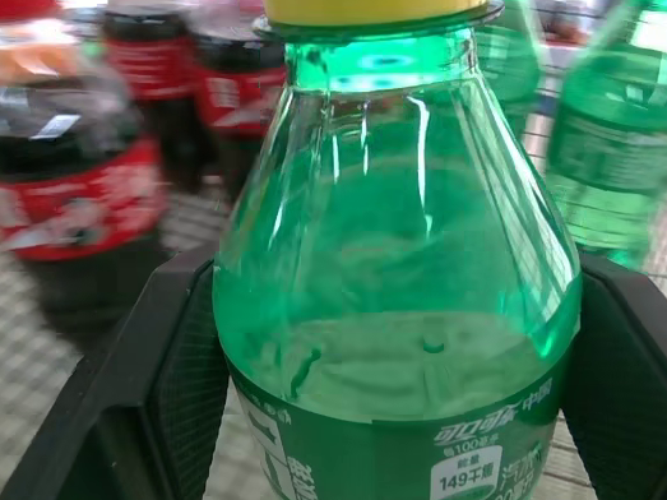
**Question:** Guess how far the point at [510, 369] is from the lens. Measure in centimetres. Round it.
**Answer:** ~7 centimetres

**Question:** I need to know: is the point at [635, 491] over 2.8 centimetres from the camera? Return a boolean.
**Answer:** true

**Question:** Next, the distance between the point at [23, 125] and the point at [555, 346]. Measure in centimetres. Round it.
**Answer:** ~17 centimetres

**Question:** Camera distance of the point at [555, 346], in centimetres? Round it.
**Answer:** ~7 centimetres

